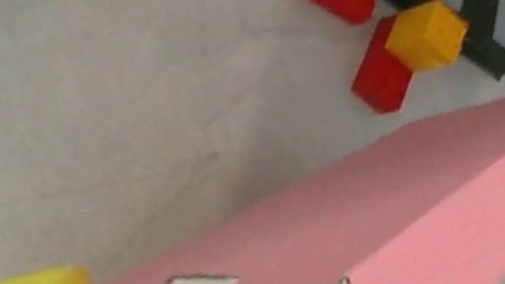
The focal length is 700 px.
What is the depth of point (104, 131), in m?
0.364
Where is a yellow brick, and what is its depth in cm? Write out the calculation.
Position in the image: (425, 40)
Opposite edges: (404, 64), (451, 9)
Span in the image = √((451 − 404)² + (64 − 9)²) = 72 px
Actual span ≈ 4.9 cm
Distance from the camera = focal length × actual span ÷ span in the image = 700 × 4.9 ÷ 72 = 47.6 cm
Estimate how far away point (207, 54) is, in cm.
41.3
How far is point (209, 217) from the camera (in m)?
0.392
